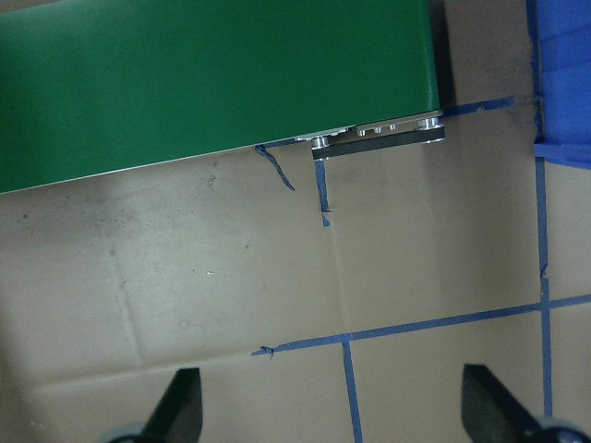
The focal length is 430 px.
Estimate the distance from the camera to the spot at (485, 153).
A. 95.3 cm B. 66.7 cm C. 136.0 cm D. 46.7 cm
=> D.
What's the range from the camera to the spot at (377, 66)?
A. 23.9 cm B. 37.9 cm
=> B.
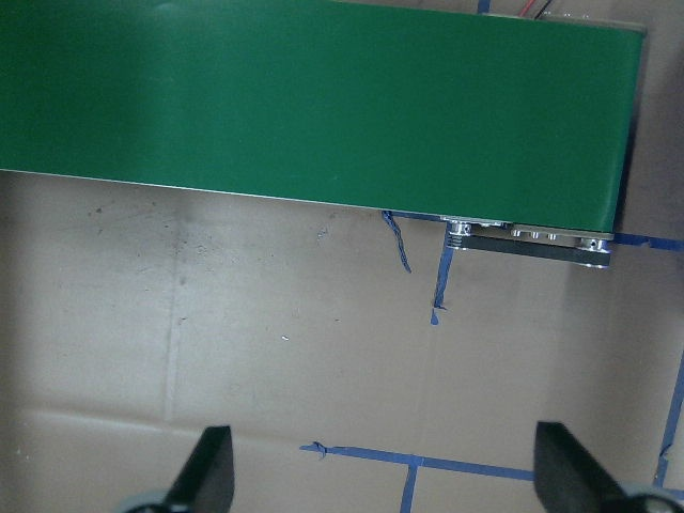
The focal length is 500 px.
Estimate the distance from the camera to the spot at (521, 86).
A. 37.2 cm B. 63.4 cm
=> A.
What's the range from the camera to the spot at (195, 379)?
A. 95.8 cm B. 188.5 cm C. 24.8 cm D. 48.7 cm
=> D.
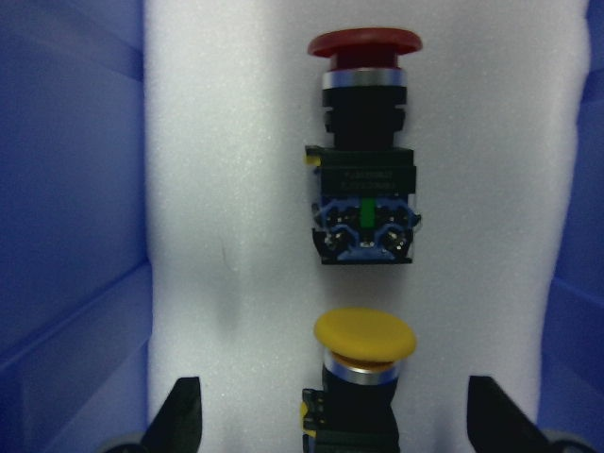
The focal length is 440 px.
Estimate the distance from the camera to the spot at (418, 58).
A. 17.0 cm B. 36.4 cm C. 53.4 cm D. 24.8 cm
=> A.
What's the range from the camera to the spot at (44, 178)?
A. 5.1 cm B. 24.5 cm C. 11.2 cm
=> C.
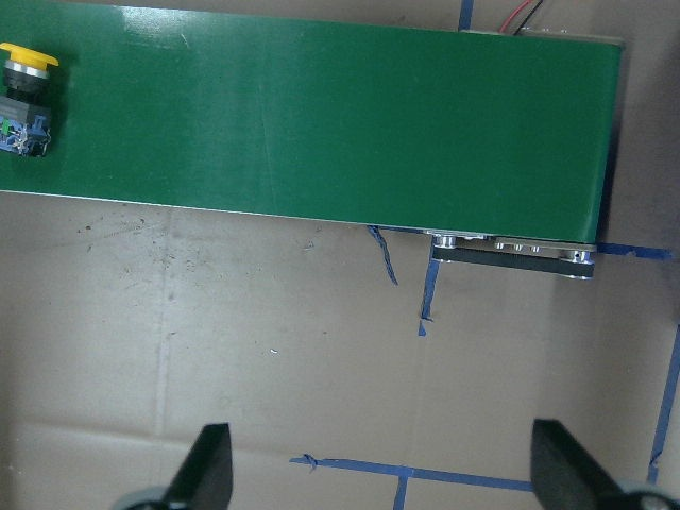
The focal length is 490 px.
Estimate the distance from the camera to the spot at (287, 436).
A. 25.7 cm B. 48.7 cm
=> B.
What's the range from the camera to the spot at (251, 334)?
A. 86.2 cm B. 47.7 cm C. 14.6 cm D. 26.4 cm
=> B.
